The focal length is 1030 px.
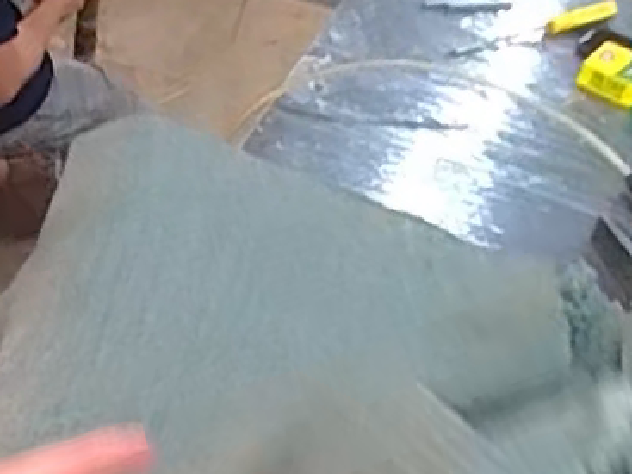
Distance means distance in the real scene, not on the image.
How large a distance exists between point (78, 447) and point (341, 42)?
3.627 ft

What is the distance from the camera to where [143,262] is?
69.1 centimetres

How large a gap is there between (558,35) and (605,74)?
0.523 feet

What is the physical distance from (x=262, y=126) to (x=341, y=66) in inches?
6.55

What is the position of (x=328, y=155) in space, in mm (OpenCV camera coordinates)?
(12, -97, 1245)

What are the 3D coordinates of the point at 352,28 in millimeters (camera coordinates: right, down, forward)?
(49, -295, 1479)

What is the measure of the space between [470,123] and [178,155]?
61.5 centimetres

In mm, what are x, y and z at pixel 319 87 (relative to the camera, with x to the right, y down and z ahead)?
(3, -193, 1342)

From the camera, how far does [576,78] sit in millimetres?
1436

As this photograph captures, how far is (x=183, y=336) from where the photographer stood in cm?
64.8

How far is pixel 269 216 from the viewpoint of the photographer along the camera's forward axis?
814 mm

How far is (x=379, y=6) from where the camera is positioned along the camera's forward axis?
1.532 m

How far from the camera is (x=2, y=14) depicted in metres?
1.341

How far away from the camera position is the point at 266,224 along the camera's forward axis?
0.804m

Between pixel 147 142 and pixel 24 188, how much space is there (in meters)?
0.839

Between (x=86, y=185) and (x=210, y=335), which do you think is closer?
(x=210, y=335)

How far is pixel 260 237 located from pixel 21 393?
0.258 m

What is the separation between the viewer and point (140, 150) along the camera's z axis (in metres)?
0.807

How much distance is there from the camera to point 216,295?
0.696 metres
